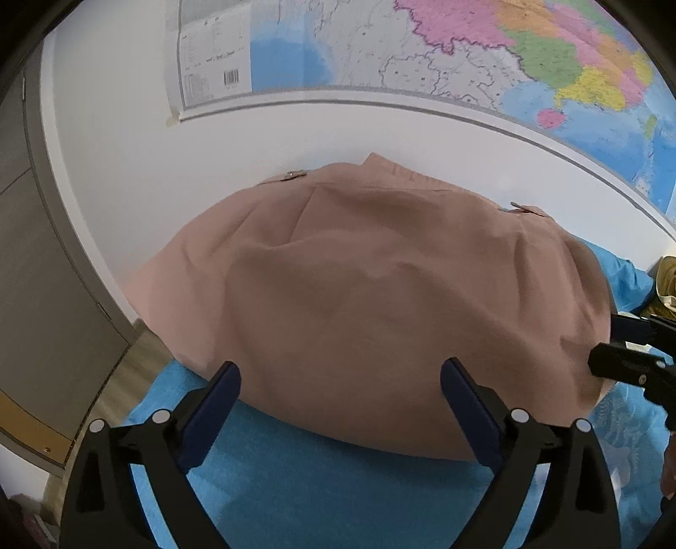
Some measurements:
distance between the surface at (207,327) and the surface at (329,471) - 10 centimeters.
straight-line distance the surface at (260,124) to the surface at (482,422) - 34 centimeters.
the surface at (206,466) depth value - 10 centimeters.
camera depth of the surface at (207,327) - 14 centimeters.
